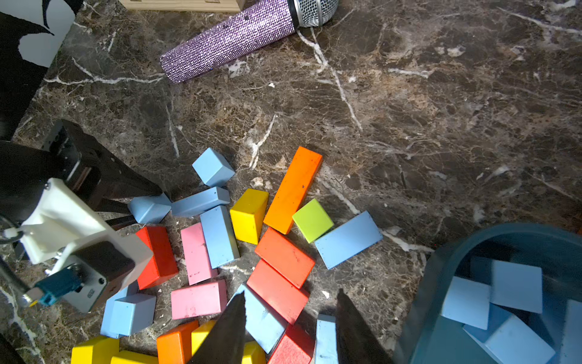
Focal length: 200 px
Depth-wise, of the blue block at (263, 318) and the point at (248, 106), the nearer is the blue block at (263, 318).
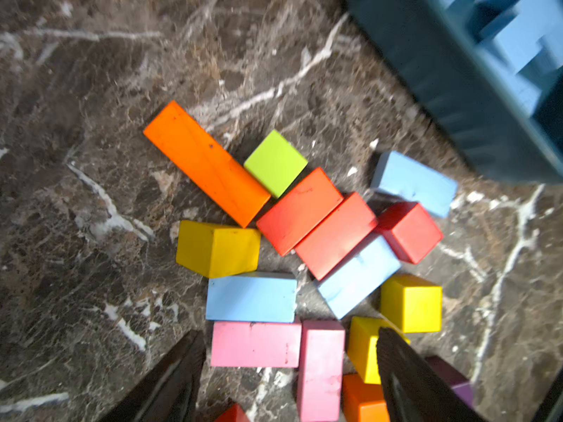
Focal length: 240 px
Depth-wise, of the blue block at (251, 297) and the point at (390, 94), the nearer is the blue block at (251, 297).
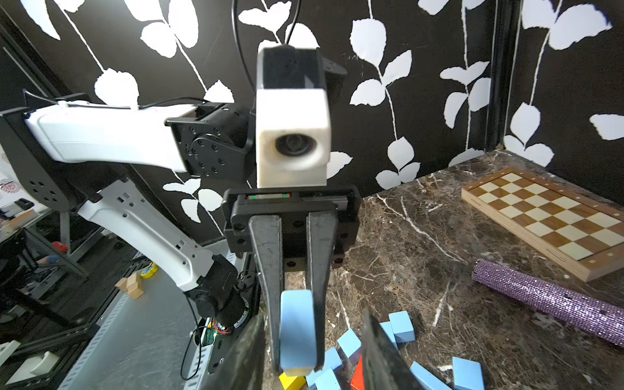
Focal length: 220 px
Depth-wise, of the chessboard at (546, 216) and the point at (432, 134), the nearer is the chessboard at (546, 216).
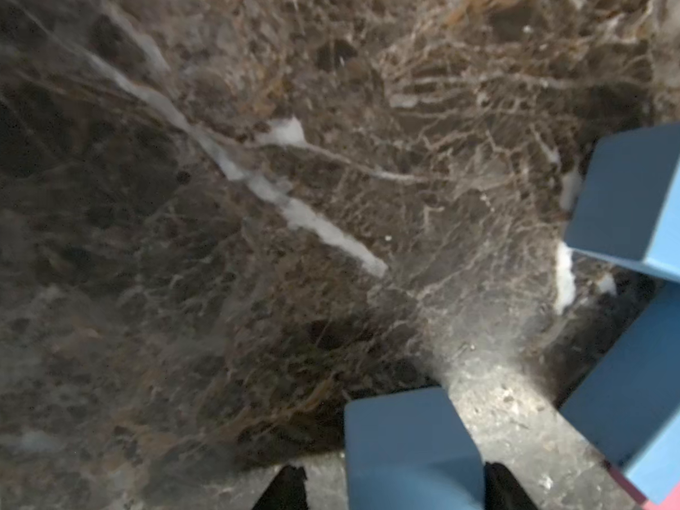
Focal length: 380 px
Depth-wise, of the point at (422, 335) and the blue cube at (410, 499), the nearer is the blue cube at (410, 499).
